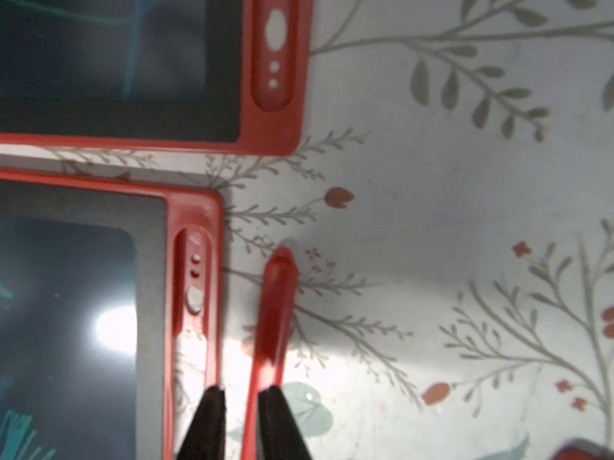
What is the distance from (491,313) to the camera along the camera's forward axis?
11.0 cm

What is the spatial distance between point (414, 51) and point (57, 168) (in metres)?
0.099

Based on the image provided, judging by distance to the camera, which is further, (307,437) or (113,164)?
(307,437)

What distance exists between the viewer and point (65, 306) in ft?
0.334

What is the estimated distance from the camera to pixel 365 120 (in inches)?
3.67

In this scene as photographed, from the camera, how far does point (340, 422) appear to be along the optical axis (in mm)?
119

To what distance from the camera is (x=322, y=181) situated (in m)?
0.097

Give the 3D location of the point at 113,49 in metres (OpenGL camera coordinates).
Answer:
(-0.048, 0.042, -0.082)

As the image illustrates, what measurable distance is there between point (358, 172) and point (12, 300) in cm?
10.7

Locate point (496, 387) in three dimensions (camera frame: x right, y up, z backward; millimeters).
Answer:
(51, -40, -116)

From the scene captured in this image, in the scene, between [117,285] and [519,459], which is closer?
[117,285]

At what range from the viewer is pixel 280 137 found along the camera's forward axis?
90mm

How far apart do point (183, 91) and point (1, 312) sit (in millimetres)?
86

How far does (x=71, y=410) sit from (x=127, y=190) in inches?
2.87

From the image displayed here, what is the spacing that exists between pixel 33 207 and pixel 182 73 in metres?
0.056

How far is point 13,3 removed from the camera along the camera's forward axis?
3.05 inches

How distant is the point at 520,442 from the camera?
122mm

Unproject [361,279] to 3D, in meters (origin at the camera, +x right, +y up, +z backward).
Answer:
(0.014, -0.012, -0.106)

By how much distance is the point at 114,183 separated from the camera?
3.60 inches

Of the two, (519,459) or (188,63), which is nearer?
(188,63)

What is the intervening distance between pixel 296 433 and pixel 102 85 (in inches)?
3.50
